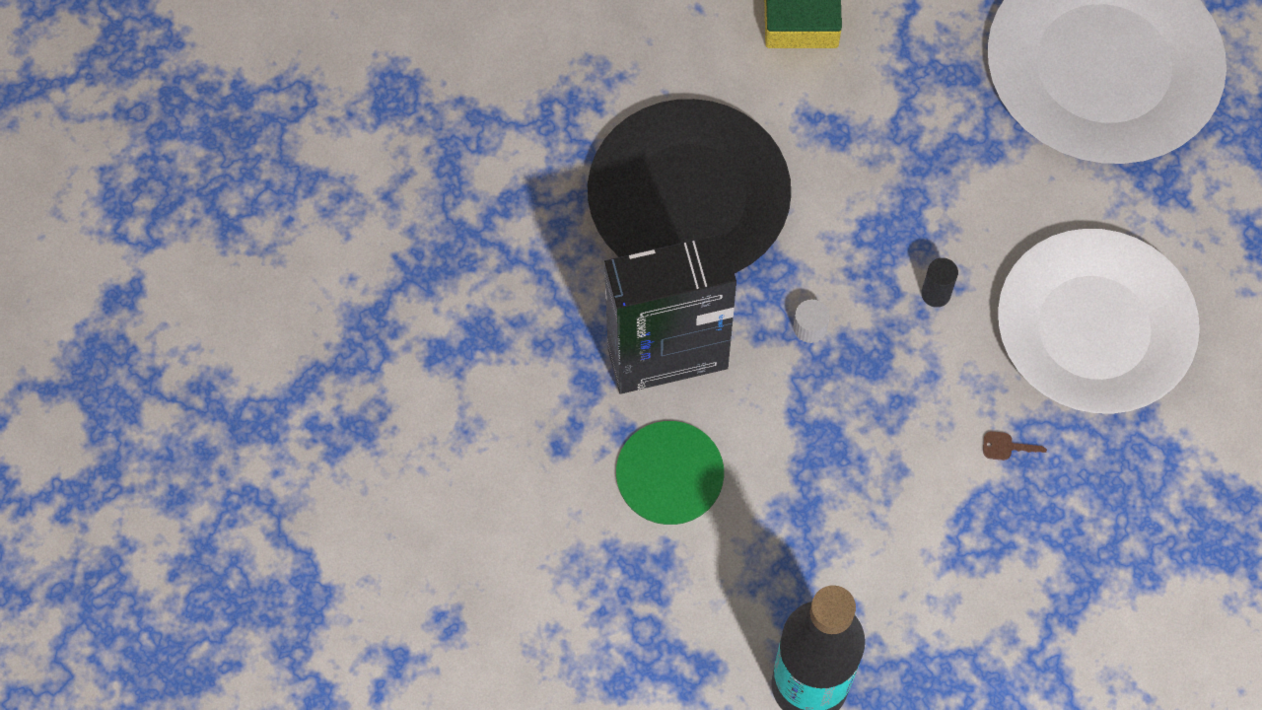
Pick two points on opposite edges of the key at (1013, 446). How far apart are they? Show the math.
Real span ≈ 5.1 cm
Edge pixels: (983, 444), (1046, 450)
Apparent span = sqrt((1046 - 983)^2 + (450 - 444)^2) = 63 px
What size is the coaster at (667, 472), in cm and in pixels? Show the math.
Real span ≈ 8.6 cm
Edge pixels: (616, 472), (723, 472)
Apparent span = 723 - 616 = 107 px
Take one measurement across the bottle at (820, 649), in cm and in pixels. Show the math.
Real span ≈ 5.9 cm
Edge pixels: (780, 640), (860, 659)
Apparent span = sqrt((860 - 780)^2 + (659 - 640)^2) = 82 px
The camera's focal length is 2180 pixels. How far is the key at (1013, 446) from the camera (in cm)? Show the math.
Distance = focal length * real span / apparent span = 2180 * 5.1 / 63 = 176.5 cm
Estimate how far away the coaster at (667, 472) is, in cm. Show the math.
Distance = focal length * real span / apparent span = 2180 * 8.6 / 107 = 175.2 cm
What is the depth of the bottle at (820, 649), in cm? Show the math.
Distance = focal length * real span / apparent span = 2180 * 5.9 / 82 = 156.9 cm
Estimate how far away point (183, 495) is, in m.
1.76
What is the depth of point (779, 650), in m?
1.59
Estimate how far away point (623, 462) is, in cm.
176.0
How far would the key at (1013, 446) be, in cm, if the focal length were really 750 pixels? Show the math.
Distance = focal length * real span / apparent span = 750 * 5.1 / 63 = 60.7 cm
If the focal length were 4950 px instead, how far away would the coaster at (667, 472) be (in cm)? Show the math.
Distance = focal length * real span / apparent span = 4950 * 8.6 / 107 = 397.9 cm
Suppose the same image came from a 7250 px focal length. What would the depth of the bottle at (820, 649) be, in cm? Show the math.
Distance = focal length * real span / apparent span = 7250 * 5.9 / 82 = 521.6 cm
